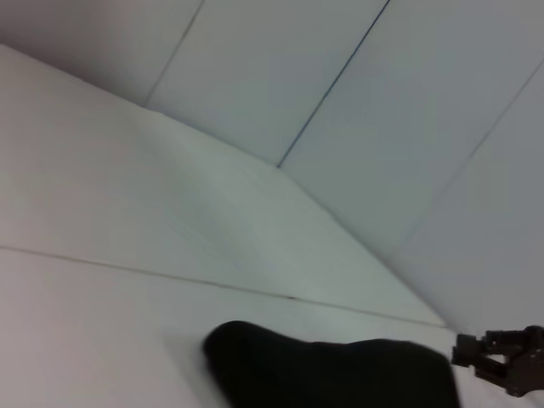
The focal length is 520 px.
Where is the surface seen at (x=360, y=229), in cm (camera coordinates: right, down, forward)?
(19.7, 4.8, 107.4)

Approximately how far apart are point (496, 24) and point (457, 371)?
0.64 meters

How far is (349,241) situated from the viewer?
1.02 metres

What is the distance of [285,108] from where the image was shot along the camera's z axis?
45.54 inches

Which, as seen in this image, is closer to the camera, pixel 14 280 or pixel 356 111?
pixel 14 280

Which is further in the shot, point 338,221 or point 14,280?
point 338,221

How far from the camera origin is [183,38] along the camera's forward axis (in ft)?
3.17

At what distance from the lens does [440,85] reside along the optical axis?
1021mm

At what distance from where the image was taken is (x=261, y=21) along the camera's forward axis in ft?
3.35

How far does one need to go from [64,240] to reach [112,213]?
9.6 cm

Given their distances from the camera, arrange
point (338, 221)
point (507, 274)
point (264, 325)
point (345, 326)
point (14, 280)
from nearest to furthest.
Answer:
1. point (14, 280)
2. point (264, 325)
3. point (345, 326)
4. point (507, 274)
5. point (338, 221)

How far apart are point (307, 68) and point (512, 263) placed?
57.0 cm

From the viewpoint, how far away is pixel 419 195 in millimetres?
1008

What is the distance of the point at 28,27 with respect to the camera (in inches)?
32.46

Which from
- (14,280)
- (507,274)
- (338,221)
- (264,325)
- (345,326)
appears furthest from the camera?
(338,221)

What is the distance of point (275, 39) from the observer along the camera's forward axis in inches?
41.57

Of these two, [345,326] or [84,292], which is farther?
[345,326]

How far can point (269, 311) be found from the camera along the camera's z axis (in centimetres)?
52.1

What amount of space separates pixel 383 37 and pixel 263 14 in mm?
277

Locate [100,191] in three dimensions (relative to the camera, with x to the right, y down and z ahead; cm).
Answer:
(-16.8, -1.6, 52.8)

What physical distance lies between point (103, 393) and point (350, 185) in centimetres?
87.2

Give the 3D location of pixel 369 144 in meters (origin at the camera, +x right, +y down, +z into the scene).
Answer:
(0.218, -0.134, 1.097)
